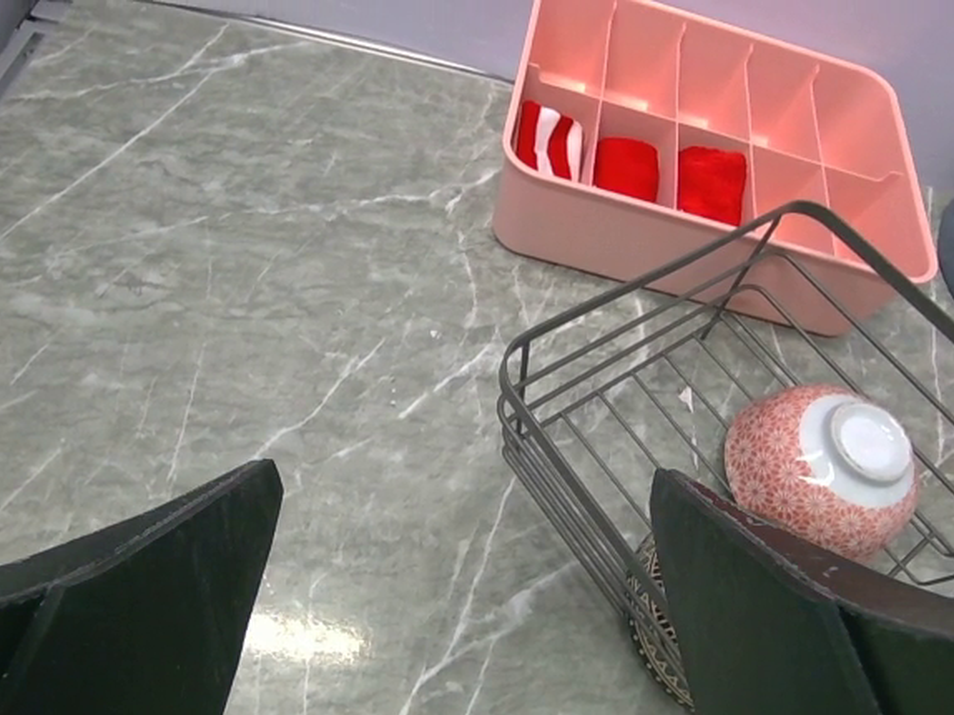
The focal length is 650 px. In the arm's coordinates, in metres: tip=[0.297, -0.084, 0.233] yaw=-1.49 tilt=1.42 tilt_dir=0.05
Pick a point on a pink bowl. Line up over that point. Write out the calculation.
Pink bowl: at (818, 461)
Going straight down, the gripper lands at: (383, 649)
Offset right in the image ≈ 0.222 m
Offset up in the image ≈ 0.095 m
Image right, in the arm's axes = (cos(yaw), sin(yaw)) = (cos(-1.49), sin(-1.49)) = (0.081, -0.997)
Image up, in the arm's axes = (-sin(yaw), cos(yaw)) = (0.997, 0.081)
Move = offset right × image right + offset up × image up = 0.222 × (0.081, -0.997) + 0.095 × (0.997, 0.081) = (0.113, -0.214) m
Target = tip + move = (0.297, -0.084) + (0.113, -0.214) = (0.410, -0.298) m
Distance to move = √(0.113² + (-0.214)²) = 0.242 m
Lined up to begin with (within 0.02 m)? 0.242 ≥ 0.02, so no
